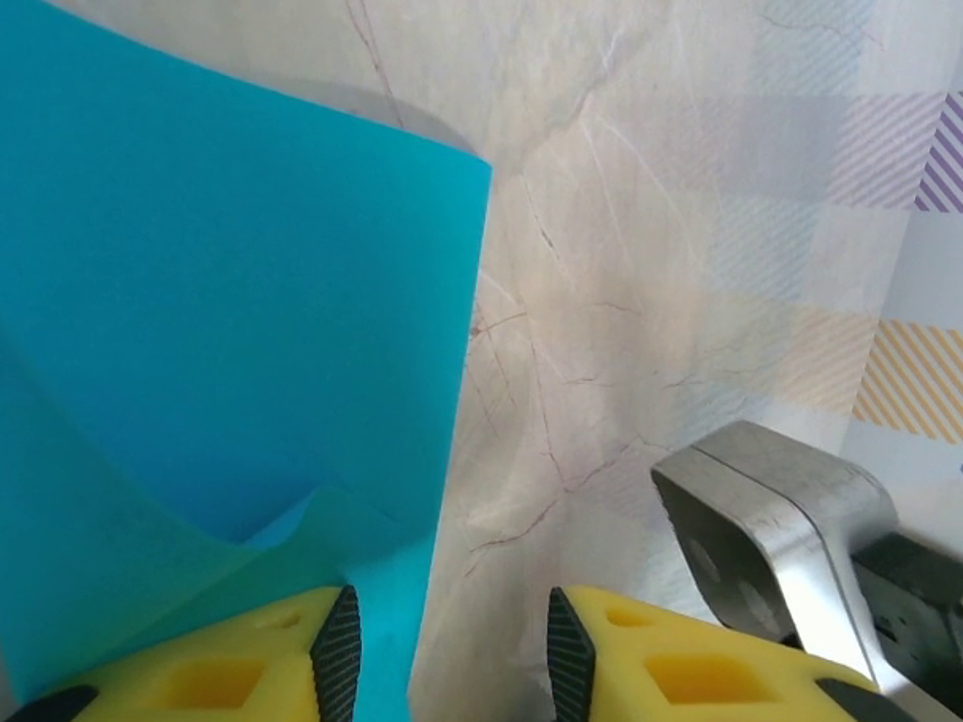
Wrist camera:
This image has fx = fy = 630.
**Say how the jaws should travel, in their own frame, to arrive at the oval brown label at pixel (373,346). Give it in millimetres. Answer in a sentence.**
This image doesn't seem to have an oval brown label in it.

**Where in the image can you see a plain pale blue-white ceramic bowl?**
I can't see the plain pale blue-white ceramic bowl here.

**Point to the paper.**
(186,318)

